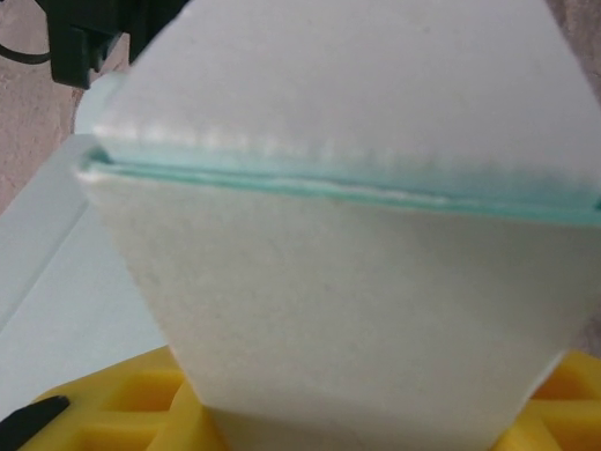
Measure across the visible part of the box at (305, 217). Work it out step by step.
True size: about 4.9 cm
Endpoints: (147, 304), (579, 68)
Size in the image = sqrt((579 - 147)^2 + (304 - 68)^2) = 492 px
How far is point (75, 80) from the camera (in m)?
0.135
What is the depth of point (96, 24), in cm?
12.4
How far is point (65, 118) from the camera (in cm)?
27.0
